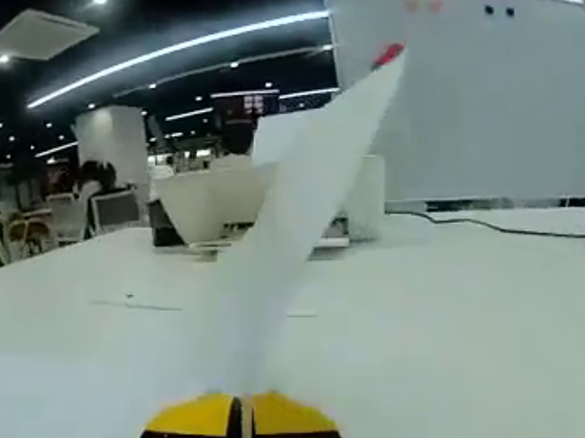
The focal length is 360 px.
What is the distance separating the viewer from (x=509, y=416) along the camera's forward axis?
0.158m

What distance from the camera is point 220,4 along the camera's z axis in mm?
3257

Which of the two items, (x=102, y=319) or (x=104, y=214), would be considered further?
(x=104, y=214)

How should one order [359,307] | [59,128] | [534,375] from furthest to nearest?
[59,128] → [359,307] → [534,375]

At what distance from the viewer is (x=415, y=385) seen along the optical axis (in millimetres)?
209

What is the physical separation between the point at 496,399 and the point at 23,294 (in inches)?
24.24

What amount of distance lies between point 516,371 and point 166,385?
24.7cm

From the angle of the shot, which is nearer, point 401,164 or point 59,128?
point 401,164

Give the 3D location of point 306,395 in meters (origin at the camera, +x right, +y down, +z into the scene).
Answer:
(0.012, 0.112, 0.213)

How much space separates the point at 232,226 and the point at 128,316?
1.193 feet

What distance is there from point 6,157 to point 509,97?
5912 mm

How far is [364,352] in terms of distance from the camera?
260 mm

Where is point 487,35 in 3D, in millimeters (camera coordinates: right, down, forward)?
(556, -503, 808)

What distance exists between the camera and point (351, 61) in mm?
896

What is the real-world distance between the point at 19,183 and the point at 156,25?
3.192m

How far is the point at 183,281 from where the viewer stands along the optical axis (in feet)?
1.564

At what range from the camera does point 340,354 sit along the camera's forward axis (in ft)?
0.856

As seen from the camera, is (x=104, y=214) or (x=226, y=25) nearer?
(x=104, y=214)

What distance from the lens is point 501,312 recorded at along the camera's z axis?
288mm

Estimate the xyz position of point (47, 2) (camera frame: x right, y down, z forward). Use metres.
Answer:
(-2.035, -1.954, 2.213)

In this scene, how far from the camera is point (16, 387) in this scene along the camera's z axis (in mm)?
203

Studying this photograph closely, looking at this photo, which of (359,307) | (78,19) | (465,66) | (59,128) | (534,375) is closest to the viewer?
(534,375)

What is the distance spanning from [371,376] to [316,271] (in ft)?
0.848
